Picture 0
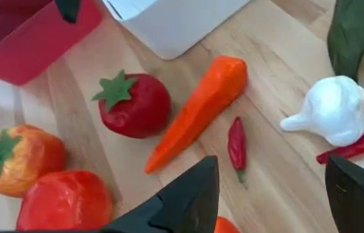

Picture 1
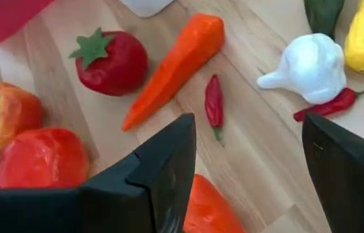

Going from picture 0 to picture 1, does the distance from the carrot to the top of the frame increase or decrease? Decrease
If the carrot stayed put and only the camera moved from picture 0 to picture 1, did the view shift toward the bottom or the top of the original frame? The bottom
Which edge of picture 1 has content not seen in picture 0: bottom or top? Bottom
